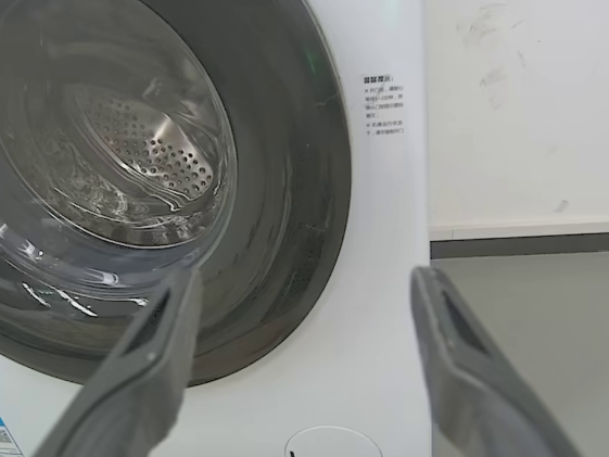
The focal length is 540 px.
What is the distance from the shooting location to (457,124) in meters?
1.014

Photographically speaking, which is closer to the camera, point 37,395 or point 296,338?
point 296,338

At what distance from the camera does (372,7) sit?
38.8 cm

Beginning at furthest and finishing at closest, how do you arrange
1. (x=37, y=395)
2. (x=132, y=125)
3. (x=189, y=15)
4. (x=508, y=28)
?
(x=508, y=28) → (x=37, y=395) → (x=132, y=125) → (x=189, y=15)

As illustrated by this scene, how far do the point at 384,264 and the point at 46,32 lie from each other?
35.5 centimetres

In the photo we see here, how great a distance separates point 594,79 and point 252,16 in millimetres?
799

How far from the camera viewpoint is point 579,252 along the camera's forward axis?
109.0 centimetres

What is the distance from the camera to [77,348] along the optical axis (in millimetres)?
543

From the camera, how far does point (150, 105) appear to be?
496mm

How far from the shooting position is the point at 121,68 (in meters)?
0.475

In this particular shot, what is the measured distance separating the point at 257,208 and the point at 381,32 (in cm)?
16.6

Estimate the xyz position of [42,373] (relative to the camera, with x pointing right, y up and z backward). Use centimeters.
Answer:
(-30.7, -17.0, -61.2)

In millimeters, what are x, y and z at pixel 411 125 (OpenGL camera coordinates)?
(82, 80, -422)

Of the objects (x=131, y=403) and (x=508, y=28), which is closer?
(x=131, y=403)

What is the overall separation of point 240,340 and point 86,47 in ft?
0.958

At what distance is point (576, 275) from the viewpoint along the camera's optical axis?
1.026 meters

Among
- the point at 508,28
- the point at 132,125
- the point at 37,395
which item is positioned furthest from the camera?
the point at 508,28

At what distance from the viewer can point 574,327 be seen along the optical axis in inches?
35.35

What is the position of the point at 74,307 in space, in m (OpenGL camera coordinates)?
(-0.238, -0.082, -0.545)

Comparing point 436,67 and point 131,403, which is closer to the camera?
point 131,403

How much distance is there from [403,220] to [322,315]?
0.414 feet

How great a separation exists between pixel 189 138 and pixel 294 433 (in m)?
0.348

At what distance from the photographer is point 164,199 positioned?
1.791 feet
